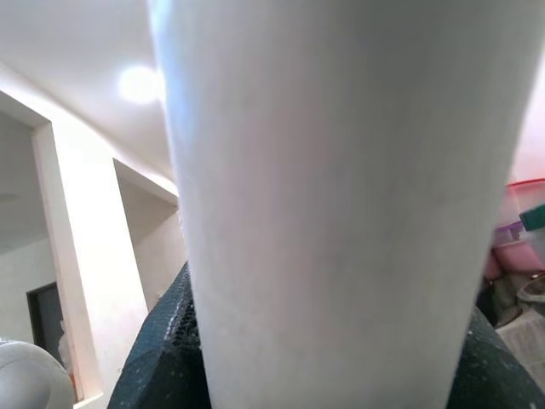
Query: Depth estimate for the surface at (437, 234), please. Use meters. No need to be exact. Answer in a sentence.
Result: It's 0.05 m away.
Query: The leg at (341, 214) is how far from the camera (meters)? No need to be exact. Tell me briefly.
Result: Roughly 0.05 m from the viewpoint.
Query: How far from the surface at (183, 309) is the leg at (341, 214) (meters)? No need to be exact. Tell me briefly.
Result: Just about 0.04 m.
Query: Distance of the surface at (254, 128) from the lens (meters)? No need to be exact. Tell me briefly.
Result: About 0.05 m from the camera.
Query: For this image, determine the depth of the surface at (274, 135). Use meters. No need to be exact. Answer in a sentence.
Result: It's roughly 0.05 m from the lens.
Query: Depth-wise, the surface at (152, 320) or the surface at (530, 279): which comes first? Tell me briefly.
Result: The surface at (152, 320), I think.
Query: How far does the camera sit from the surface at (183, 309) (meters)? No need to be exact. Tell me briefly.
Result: Somewhere near 0.07 m.
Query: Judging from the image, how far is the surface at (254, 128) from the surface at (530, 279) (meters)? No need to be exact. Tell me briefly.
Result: Approximately 1.15 m.
